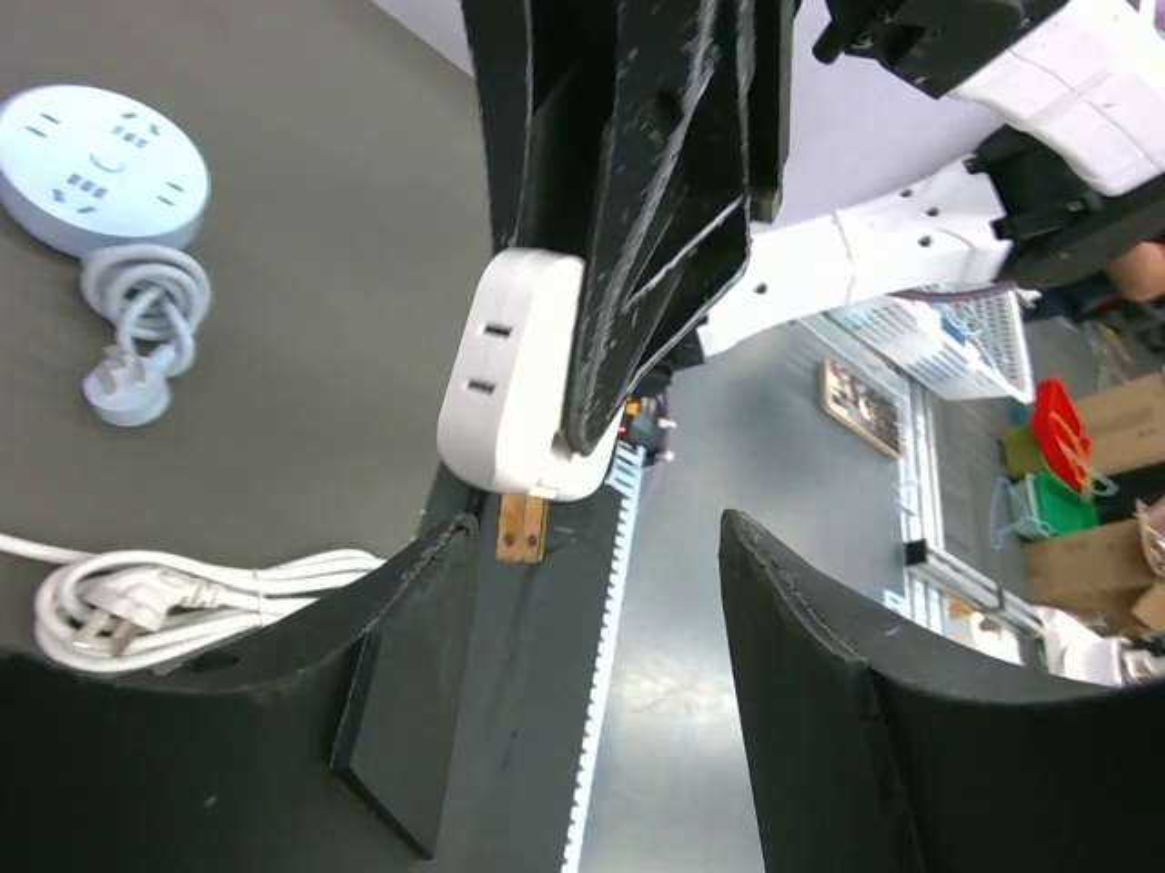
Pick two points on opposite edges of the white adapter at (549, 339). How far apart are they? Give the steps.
Real size ≈ 5.5 cm
Edges: (512, 491), (570, 256)
Apparent size = √((570 − 512)² + (491 − 256)²) = 242 px
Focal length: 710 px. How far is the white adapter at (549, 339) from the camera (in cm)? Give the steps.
Distance from the camera = focal length × real size / apparent size = 710 × 5.5 / 242 = 16.1 cm
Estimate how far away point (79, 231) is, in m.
0.374
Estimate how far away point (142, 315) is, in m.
0.396
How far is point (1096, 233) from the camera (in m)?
0.385
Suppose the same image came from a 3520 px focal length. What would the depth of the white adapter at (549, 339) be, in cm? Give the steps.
Distance from the camera = focal length × real size / apparent size = 3520 × 5.5 / 242 = 80.0 cm
